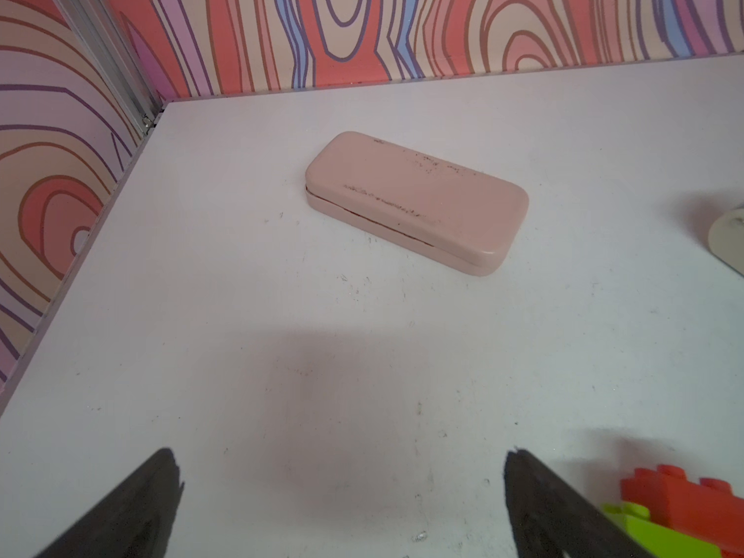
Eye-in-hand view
**Question:** How far away from the viewer does the lime green brick sit? (Unit: millimetres)
**Answer:** 128

**Question:** I'm aiming for the lime green brick: left or right from here?
**Answer:** right

